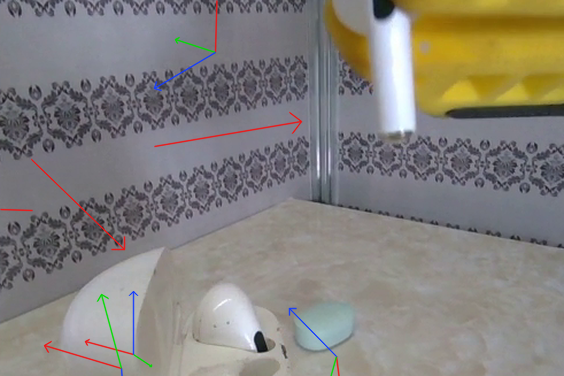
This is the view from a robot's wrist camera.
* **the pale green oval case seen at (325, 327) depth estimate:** 40.0 cm
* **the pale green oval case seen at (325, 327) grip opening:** 5.5 cm
